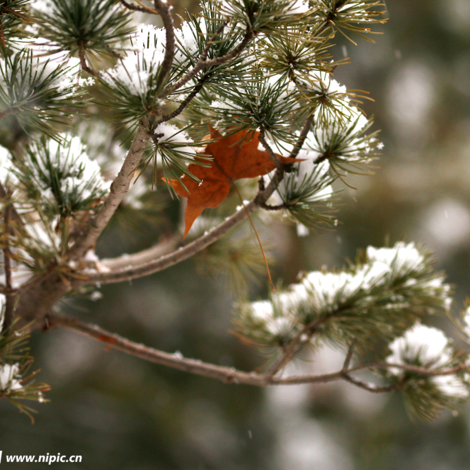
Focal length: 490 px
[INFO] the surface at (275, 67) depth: 25.6 centimeters
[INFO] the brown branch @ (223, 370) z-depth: 37.1 centimeters
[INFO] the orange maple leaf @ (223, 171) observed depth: 27.8 centimeters
